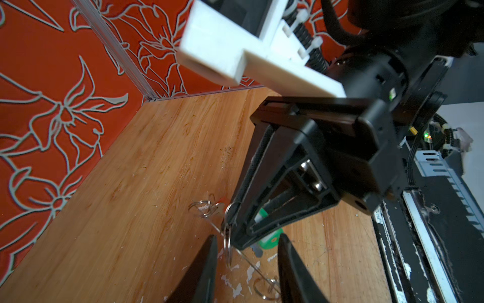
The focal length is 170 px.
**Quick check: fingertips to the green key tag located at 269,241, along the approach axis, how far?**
1.1 inches

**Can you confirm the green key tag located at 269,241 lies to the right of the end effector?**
yes

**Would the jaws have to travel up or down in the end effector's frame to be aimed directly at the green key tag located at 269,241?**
down

